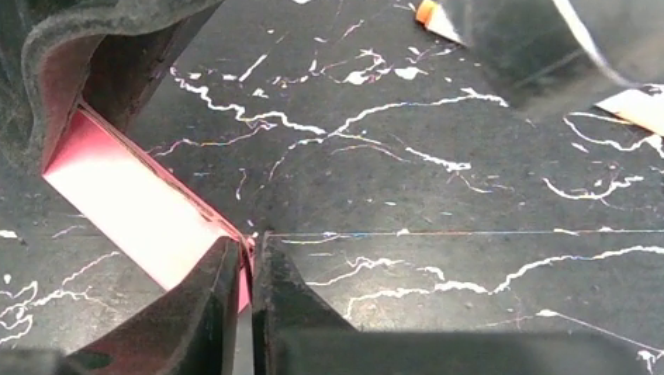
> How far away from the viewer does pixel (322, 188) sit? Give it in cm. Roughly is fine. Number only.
25
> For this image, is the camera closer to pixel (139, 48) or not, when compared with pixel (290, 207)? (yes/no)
Yes.
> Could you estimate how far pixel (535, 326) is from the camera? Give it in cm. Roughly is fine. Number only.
24
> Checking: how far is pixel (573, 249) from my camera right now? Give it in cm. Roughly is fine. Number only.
25
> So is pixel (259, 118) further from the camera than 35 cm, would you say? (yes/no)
No.
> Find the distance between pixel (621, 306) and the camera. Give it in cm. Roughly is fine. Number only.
25
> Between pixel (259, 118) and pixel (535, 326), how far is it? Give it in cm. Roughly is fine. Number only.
14
